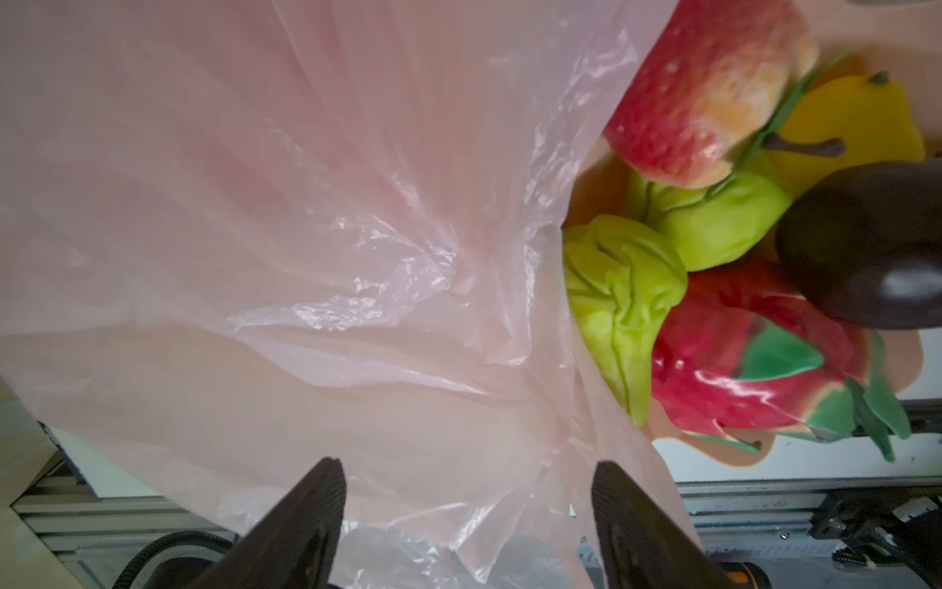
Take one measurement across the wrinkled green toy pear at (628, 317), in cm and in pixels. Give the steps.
Physical size ~ 4.5 cm
Edges: (582, 335), (683, 296)
Size in the image = sqrt((683 - 582)**2 + (335 - 296)**2) = 108 px
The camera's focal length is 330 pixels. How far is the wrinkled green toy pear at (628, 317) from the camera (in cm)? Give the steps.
Distance = focal length * physical size / size in the image = 330 * 4.5 / 108 = 13.8 cm
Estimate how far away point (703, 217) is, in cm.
14.3
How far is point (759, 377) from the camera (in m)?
0.145
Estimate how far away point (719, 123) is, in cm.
11.9
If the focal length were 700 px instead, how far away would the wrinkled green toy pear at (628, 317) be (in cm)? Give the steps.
Distance = focal length * physical size / size in the image = 700 * 4.5 / 108 = 29.2 cm
